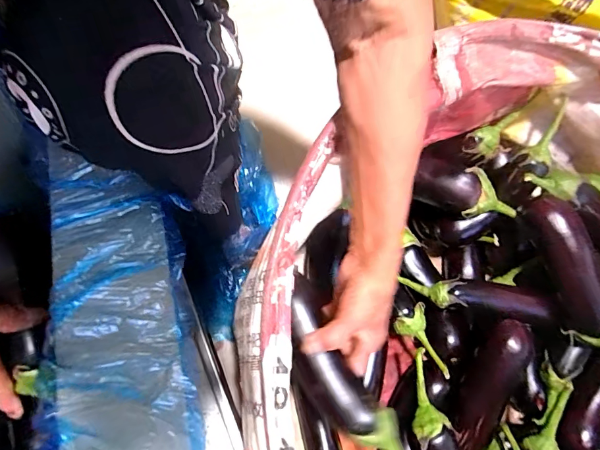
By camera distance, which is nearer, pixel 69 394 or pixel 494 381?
pixel 69 394

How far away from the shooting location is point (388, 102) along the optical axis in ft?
1.08

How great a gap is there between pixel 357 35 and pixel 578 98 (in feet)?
1.16

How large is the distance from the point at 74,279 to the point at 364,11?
28.8 cm

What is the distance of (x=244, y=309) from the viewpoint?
40.3 centimetres

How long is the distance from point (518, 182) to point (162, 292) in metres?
0.44

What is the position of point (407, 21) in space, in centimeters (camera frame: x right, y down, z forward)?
(7.9, -15.1, 29.9)

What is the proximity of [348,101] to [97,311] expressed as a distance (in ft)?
0.87

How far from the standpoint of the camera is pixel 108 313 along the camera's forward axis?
28.1 centimetres

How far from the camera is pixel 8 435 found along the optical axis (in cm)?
35.7

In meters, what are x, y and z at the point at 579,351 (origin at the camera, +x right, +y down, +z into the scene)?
(0.352, 0.160, 0.515)

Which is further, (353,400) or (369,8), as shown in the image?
(353,400)

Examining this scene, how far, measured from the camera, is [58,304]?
0.27 meters

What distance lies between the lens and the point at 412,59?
0.31 m

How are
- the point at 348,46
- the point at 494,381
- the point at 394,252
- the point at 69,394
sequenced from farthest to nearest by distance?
the point at 494,381 → the point at 394,252 → the point at 348,46 → the point at 69,394

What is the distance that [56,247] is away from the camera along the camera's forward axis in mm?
286

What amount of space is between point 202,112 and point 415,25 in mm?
184

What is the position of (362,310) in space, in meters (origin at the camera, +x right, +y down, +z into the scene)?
(0.059, 0.083, 0.382)

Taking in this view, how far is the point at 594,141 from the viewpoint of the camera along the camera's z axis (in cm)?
53.4

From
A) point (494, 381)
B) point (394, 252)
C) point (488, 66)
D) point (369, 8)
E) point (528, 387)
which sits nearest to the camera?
point (369, 8)

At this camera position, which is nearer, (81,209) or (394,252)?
(81,209)

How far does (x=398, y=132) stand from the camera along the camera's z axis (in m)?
0.34

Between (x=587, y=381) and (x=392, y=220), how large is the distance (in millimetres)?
388
